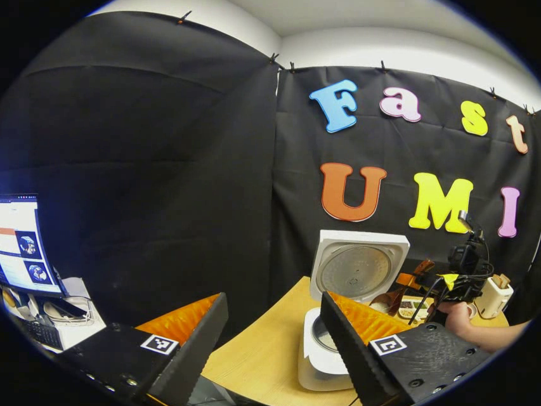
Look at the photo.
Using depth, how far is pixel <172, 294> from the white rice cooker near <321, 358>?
0.633 m
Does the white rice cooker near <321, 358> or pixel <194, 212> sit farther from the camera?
pixel <194, 212>
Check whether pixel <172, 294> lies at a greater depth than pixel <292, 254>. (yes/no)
no
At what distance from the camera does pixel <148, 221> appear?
0.589 m
